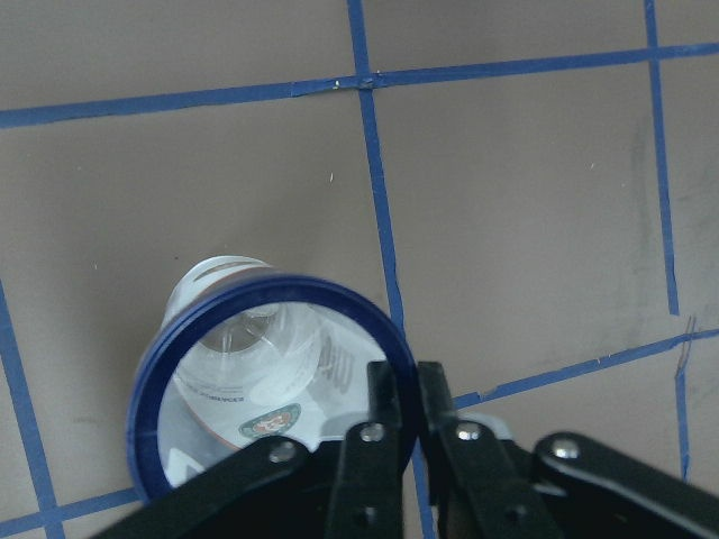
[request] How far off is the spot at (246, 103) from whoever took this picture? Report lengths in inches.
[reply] About 13.2 inches.
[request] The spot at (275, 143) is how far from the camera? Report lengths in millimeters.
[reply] About 342 millimeters.
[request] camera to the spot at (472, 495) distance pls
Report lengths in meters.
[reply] About 0.086 meters.
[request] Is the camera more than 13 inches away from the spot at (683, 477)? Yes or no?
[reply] Yes.
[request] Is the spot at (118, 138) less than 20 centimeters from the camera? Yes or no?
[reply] No.
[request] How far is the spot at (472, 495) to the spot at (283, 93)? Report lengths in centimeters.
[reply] About 30.4 centimeters.
